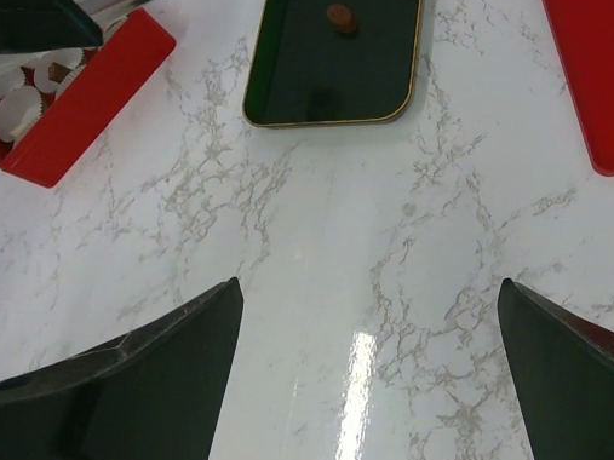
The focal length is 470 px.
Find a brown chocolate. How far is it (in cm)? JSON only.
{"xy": [339, 13], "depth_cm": 49.4}
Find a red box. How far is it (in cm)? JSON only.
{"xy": [124, 63], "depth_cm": 55.0}
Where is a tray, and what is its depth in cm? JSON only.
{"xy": [311, 75], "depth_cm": 50.4}
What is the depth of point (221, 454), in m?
0.41
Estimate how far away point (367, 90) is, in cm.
47.6
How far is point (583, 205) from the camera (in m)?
0.38
